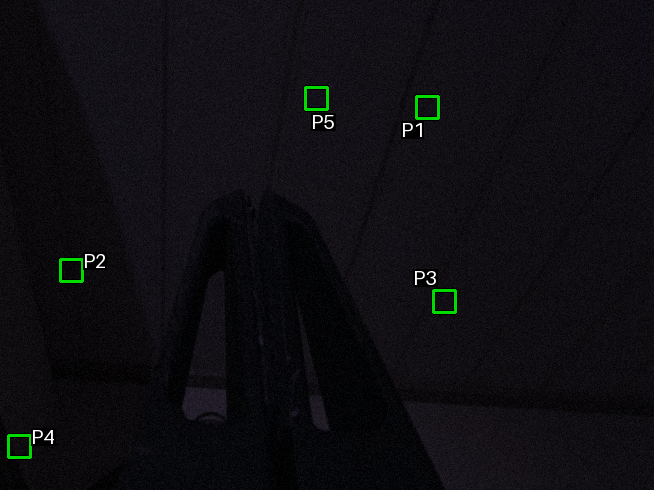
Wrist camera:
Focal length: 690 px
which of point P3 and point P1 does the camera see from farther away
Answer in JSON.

{"answer": "point P3"}

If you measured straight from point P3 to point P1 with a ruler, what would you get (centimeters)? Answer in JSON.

{"answer_cm": 35.5}

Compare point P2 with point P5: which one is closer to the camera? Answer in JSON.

{"answer": "point P5"}

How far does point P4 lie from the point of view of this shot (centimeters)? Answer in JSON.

{"answer_cm": 84.5}

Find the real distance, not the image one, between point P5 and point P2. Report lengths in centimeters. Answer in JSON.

{"answer_cm": 44.8}

